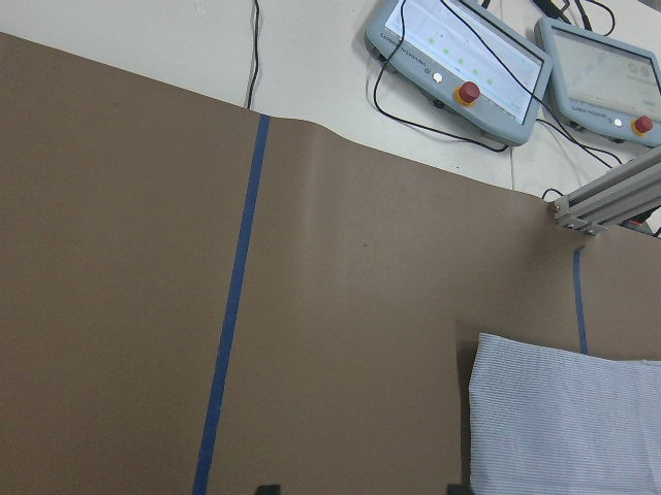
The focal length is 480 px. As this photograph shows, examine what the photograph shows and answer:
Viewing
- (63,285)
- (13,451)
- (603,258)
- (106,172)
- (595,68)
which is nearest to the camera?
(13,451)

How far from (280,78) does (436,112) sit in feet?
0.796

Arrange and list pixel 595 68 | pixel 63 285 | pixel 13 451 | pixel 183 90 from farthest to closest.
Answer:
pixel 595 68
pixel 183 90
pixel 63 285
pixel 13 451

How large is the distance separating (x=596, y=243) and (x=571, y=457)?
26.6 cm

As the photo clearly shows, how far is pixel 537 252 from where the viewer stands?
563 mm

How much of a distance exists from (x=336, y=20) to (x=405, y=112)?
6.82 inches

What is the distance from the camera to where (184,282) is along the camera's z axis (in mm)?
401

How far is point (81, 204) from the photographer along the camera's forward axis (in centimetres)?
39.0

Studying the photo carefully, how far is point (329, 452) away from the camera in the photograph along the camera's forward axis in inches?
15.70

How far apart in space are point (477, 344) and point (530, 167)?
1.292 feet

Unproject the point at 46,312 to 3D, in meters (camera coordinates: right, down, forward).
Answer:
(-0.211, 0.047, 0.356)

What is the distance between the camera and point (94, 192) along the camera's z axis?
1.306 feet

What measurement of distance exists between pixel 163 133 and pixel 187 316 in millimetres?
170

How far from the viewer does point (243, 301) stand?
1.357ft

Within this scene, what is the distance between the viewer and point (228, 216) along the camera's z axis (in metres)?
0.435

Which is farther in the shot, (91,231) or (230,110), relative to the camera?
(230,110)

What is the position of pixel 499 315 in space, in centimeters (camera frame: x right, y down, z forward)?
(17.9, 6.9, 51.2)

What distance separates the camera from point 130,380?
36.2 cm

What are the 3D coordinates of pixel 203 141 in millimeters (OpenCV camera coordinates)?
(-119, -102, 450)

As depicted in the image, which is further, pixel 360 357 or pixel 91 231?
pixel 360 357

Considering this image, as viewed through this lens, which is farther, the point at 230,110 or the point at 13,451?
the point at 230,110

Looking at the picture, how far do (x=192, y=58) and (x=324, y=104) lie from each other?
17.8 cm

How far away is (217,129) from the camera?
460 millimetres
